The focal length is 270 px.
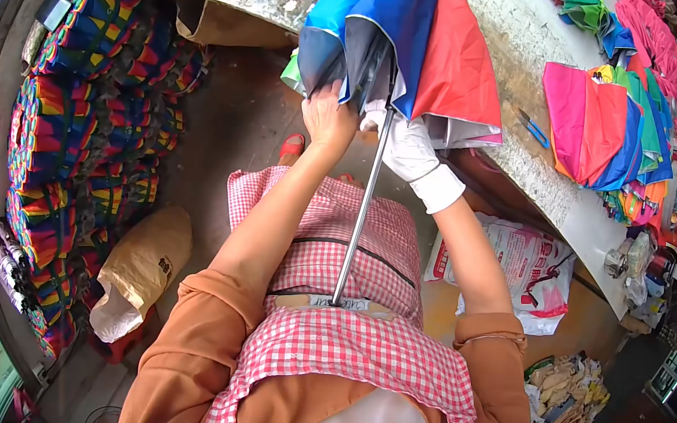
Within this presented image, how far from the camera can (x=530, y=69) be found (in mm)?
411

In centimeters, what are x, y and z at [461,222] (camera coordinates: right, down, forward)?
(16.1, 1.4, 32.2)

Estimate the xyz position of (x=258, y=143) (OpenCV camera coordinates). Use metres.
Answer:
(-0.375, -0.316, 1.175)

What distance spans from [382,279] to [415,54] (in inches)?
11.86

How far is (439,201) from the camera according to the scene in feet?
1.11

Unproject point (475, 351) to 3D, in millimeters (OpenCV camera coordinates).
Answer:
(161, 166, 250)

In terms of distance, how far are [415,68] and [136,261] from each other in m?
1.04

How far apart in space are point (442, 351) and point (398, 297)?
0.13 m

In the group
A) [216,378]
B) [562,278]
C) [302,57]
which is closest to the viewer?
[216,378]

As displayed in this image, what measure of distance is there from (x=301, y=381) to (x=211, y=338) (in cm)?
8.3

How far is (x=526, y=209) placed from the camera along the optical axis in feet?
3.50

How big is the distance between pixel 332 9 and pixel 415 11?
0.372 feet

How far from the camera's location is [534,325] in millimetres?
939

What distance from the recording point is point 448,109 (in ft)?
1.02

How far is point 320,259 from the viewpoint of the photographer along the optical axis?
13.44 inches

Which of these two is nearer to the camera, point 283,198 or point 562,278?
point 283,198

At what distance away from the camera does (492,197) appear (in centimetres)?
117.0

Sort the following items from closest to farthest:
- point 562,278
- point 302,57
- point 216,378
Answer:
point 216,378
point 302,57
point 562,278

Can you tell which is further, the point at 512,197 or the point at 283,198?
the point at 512,197

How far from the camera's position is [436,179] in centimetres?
34.4

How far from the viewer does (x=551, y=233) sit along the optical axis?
3.024ft

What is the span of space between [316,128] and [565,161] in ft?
1.83
